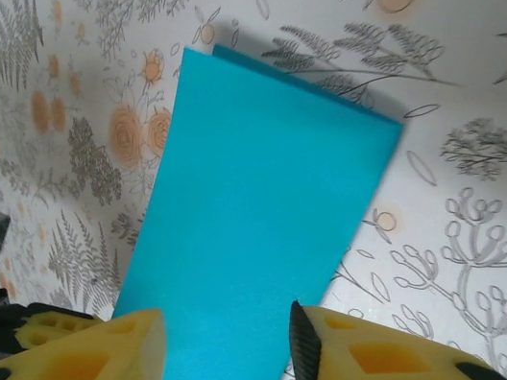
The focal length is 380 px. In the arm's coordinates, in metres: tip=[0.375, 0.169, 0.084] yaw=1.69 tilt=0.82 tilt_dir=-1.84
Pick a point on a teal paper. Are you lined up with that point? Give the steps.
Teal paper: pixel (273, 164)
Spot straight below the gripper: (360, 250)
Offset right in the picture ~ -0.033 m
Offset up in the picture ~ 0.032 m
Picture right, in the arm's axes = (cos(yaw), sin(yaw)) = (cos(1.69), sin(1.69)) = (-0.119, 0.993)
Picture up, in the arm's axes = (-sin(yaw), cos(yaw)) = (-0.993, -0.119)
Move = offset right * picture right + offset up * picture up = -0.033 * (-0.119, 0.993) + 0.032 * (-0.993, -0.119) = (-0.028, -0.037) m
Target = tip + move = (0.375, 0.169) + (-0.028, -0.037) = (0.347, 0.132) m
Distance to move = sqrt((-0.028)**2 + (-0.037)**2) = 0.046 m
Lined up (within 0.02 m)? 0.046 >= 0.02, so no
